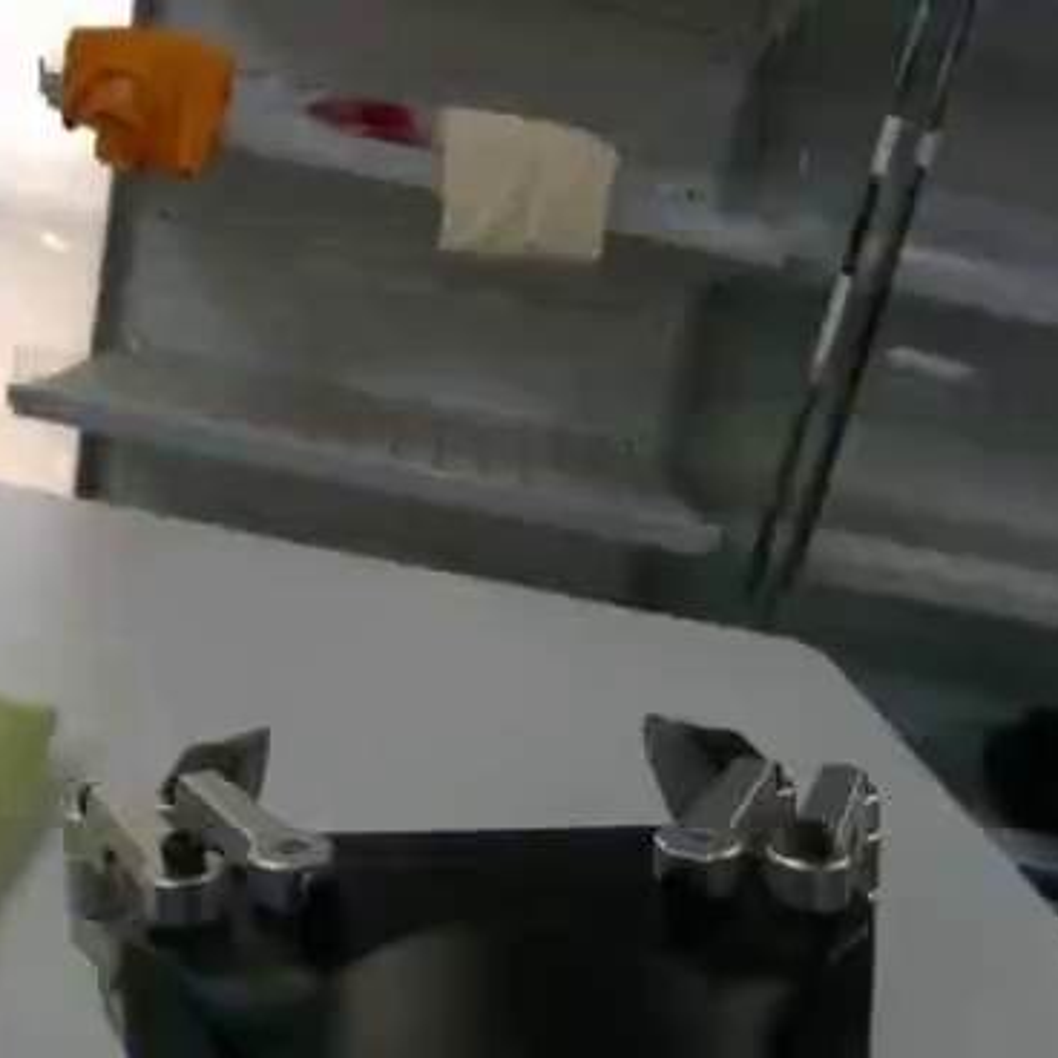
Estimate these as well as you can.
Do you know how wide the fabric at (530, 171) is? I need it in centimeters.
approx. 18.9 centimeters

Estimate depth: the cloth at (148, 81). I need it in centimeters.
approx. 104.3 centimeters

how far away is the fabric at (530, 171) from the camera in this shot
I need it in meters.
approx. 1.074 meters

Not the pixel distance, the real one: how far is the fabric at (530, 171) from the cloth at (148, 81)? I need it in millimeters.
approx. 434 millimeters

